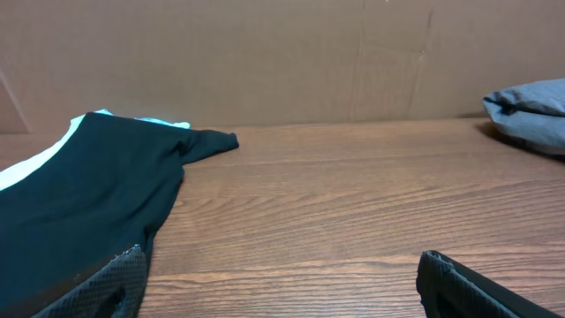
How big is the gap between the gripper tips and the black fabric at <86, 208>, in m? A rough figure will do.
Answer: ~0.35 metres.
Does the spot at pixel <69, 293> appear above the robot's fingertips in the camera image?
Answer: No.
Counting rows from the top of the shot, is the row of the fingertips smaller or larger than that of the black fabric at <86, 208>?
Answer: Larger.
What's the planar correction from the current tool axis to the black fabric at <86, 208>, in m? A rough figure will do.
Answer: Left 0.24 metres, down 0.13 metres.
